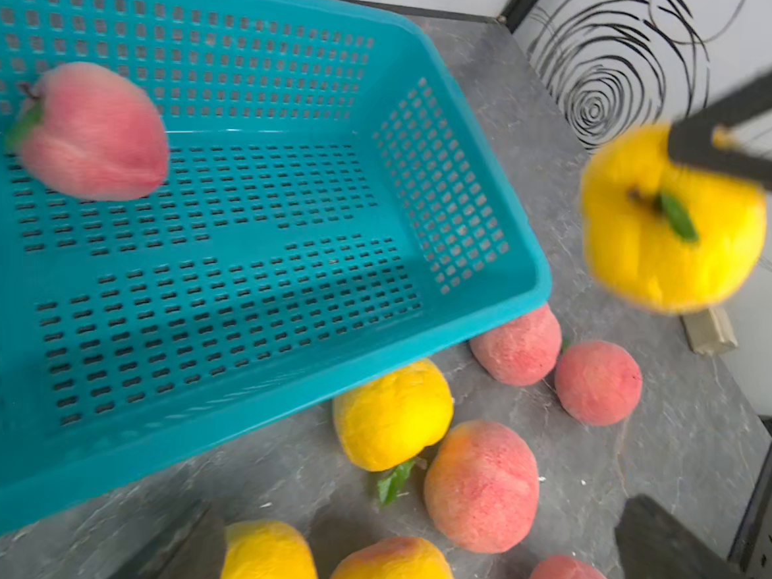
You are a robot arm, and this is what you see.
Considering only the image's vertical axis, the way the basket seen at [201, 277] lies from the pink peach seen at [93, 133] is down.
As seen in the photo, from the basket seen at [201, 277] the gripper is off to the right.
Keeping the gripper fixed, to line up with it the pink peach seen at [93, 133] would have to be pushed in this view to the right.
